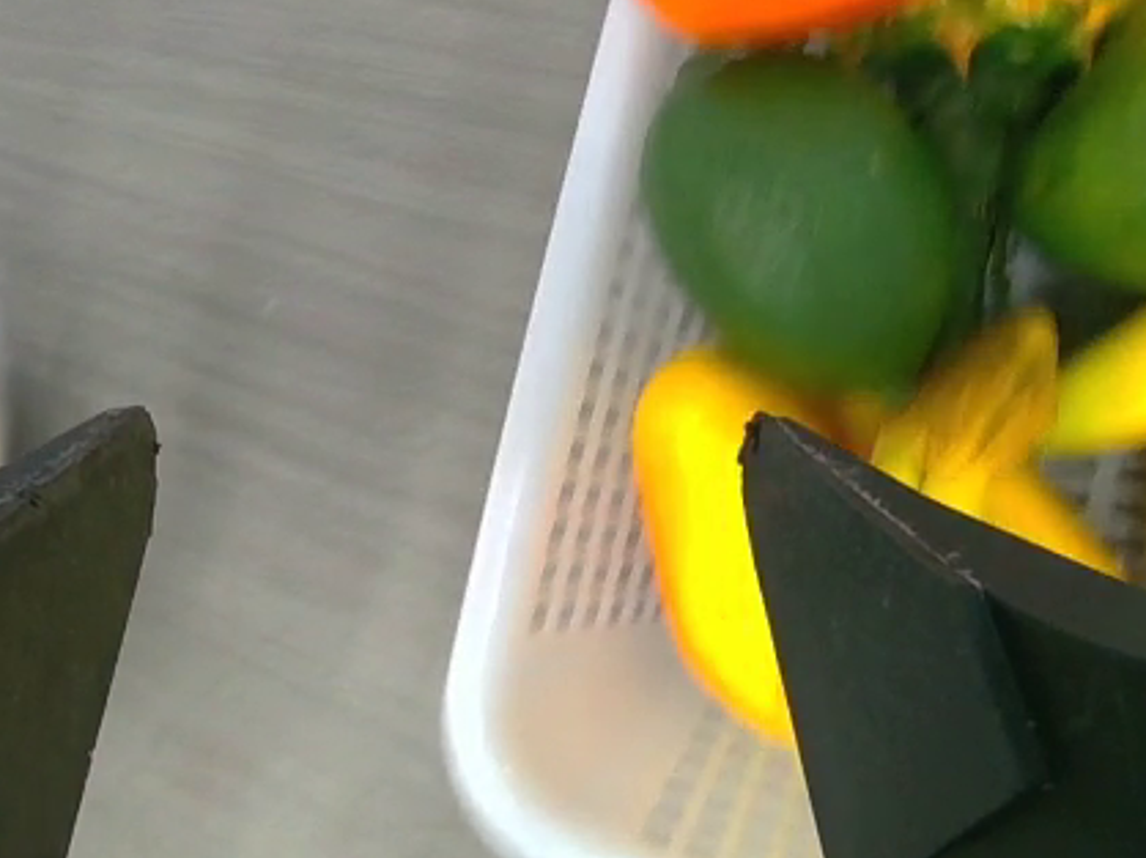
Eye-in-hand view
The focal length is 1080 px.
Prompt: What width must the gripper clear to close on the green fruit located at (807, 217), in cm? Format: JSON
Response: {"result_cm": 6.3}

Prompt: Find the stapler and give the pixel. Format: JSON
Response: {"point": null}

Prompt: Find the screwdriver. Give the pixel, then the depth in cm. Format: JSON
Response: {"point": null, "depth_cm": null}

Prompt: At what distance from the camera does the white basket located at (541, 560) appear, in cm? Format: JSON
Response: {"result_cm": 25.9}

